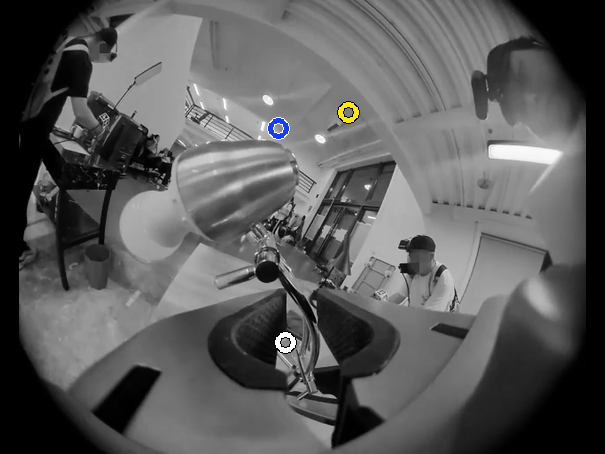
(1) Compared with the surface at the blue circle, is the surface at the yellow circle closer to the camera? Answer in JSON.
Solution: {"estimate": true}
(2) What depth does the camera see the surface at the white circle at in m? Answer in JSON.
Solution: {"estimate_m": 0.35}
